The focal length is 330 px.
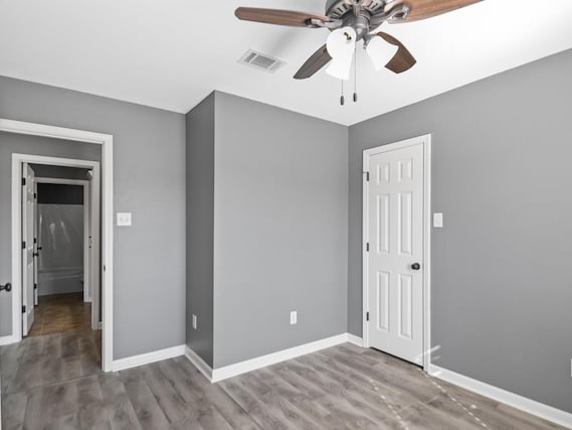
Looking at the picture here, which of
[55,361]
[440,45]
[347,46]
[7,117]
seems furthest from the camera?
[55,361]

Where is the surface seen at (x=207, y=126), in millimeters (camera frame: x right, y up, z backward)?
(-730, 823, -3066)

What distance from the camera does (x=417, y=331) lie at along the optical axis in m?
3.13

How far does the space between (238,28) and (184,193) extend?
188 centimetres

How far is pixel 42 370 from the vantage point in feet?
9.88

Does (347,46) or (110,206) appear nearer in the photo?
(347,46)

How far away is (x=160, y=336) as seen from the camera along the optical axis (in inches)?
130

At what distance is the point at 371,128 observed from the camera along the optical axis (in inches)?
144

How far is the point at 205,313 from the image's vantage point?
3.04 m

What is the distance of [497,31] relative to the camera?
6.72 ft

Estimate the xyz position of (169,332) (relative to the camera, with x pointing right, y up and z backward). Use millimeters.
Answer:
(-1190, -1198, -3355)

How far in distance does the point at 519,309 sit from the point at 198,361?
8.97ft

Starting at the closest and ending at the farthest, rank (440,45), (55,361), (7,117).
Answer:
1. (440,45)
2. (7,117)
3. (55,361)

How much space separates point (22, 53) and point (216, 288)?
2245mm

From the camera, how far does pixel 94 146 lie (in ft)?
12.6

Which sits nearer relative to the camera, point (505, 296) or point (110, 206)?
point (505, 296)

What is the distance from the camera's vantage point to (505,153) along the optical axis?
8.49ft

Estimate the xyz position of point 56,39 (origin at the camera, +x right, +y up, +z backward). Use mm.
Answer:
(-1480, 1129, -2114)

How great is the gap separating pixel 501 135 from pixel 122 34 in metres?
2.81

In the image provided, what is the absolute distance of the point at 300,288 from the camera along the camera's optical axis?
11.5 feet

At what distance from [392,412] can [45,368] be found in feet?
10.1

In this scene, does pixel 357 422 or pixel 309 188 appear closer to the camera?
pixel 357 422

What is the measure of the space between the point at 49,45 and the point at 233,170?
156 cm
